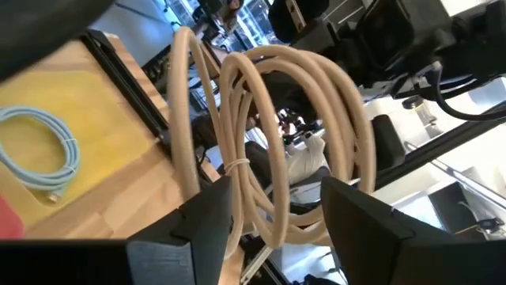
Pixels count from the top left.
I need to center on the light blue coil at (39, 150). Shift left or right?
Left
